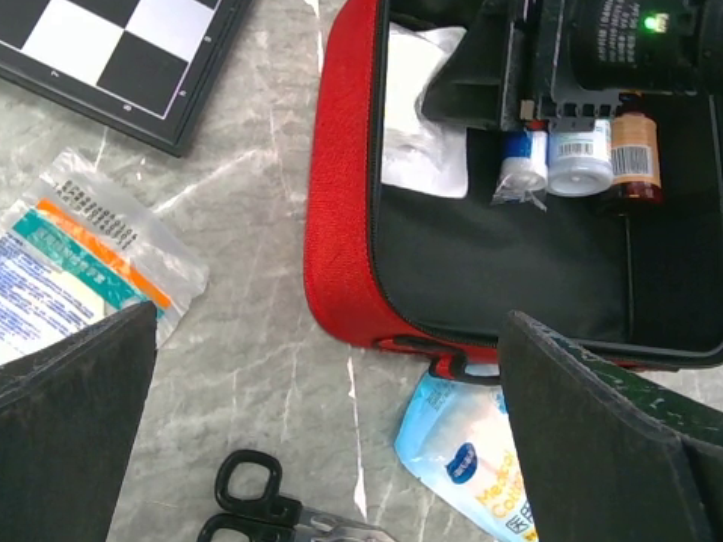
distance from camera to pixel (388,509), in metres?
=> 0.333
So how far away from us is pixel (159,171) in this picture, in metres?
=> 0.309
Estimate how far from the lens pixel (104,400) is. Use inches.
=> 4.6
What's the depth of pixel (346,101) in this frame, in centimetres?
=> 30.0
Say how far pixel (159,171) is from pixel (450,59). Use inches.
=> 6.7
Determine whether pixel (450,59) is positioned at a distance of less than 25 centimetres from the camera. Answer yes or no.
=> no
